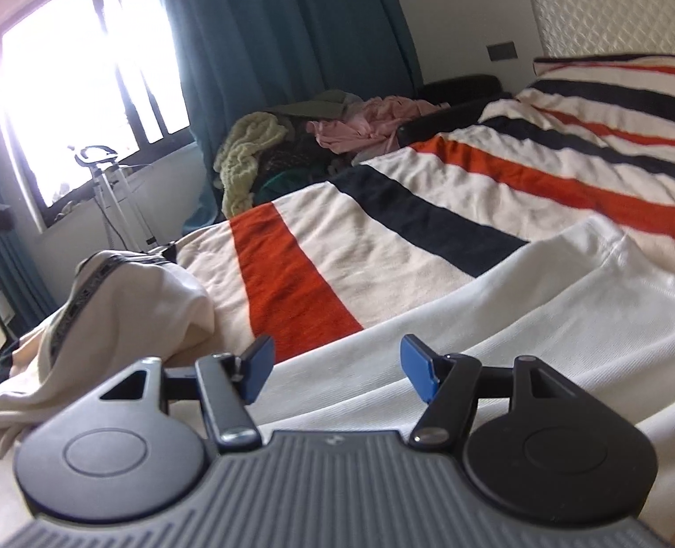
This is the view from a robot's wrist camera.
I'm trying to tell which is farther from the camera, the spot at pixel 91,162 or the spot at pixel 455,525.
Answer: The spot at pixel 91,162.
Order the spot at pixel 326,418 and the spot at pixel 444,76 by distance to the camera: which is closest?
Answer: The spot at pixel 326,418.
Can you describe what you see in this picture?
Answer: My gripper is in front of a bed with striped bedding and white fabric, with a heap of clothes or cloths, a blue curtain and a bright window behind it.
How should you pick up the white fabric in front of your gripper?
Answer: Gently pinch a raised fold.
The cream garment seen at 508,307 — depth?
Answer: 231 millimetres.
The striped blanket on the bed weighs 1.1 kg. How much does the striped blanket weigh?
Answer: The striped blanket weighs 1.1 kg.
